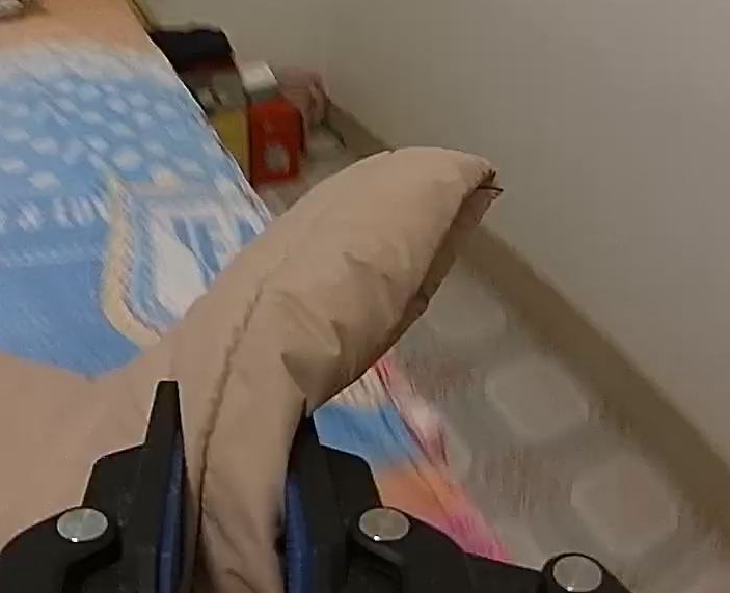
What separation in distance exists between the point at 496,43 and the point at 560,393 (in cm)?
72.4

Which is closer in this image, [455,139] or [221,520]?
[221,520]

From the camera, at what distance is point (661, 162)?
0.982 metres

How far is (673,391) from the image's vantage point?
3.571 ft

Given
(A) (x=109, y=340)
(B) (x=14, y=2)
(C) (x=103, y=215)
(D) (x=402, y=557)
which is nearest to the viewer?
(D) (x=402, y=557)

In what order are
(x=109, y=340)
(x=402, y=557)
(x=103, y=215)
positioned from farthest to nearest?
(x=103, y=215)
(x=109, y=340)
(x=402, y=557)

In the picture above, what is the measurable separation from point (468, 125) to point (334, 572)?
1.434 metres

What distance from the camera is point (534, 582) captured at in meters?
0.079

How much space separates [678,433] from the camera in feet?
3.559

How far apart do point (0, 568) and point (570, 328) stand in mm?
1329

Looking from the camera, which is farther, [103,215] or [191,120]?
[191,120]

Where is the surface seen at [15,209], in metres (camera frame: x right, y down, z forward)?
(-0.337, -0.082, 0.544)

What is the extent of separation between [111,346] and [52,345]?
0.044m

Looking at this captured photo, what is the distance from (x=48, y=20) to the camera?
3.642ft

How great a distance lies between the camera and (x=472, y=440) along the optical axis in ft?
3.783

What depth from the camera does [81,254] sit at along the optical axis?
49.8 cm

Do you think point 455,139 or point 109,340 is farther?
point 455,139

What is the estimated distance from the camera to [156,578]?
71 millimetres

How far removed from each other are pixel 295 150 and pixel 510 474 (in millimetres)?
1109

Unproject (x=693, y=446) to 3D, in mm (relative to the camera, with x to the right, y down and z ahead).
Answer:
(625, 283, 1057)

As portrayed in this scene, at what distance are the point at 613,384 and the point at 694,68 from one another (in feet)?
2.079

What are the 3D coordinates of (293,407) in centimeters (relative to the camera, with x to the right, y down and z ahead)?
(-1.1, 1.8, 10.3)

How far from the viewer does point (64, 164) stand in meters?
0.616
